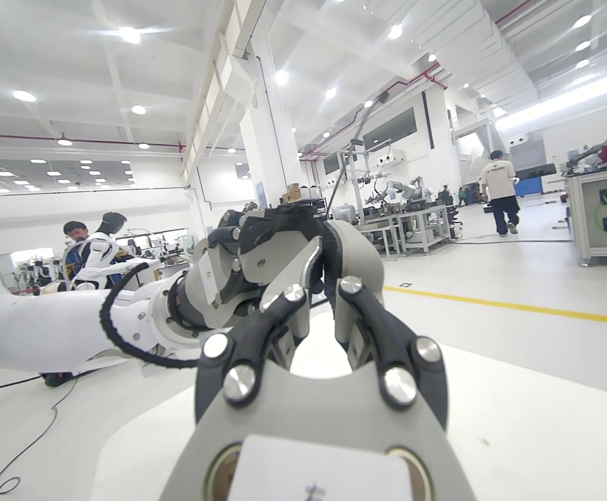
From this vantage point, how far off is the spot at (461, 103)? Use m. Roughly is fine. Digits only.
5.4
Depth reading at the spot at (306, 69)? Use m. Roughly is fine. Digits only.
3.9
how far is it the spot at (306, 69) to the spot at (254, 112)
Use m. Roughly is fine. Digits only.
1.4
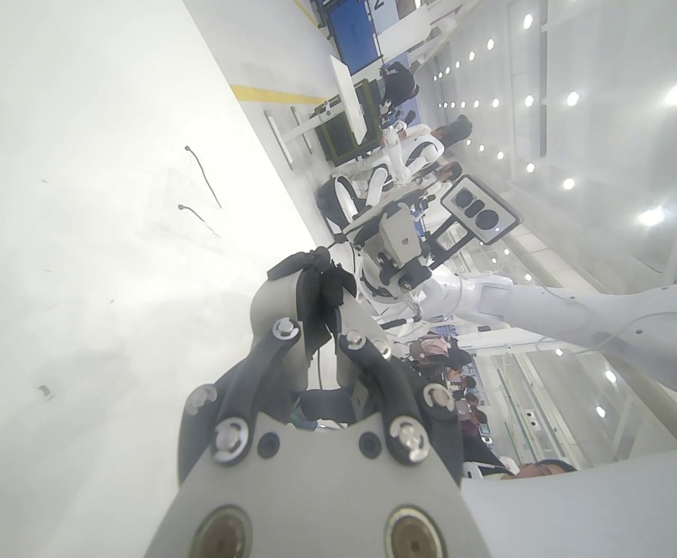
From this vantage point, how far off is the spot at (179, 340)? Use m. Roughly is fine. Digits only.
0.3
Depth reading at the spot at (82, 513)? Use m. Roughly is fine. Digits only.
0.2
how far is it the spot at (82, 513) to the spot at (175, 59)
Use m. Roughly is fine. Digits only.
0.6
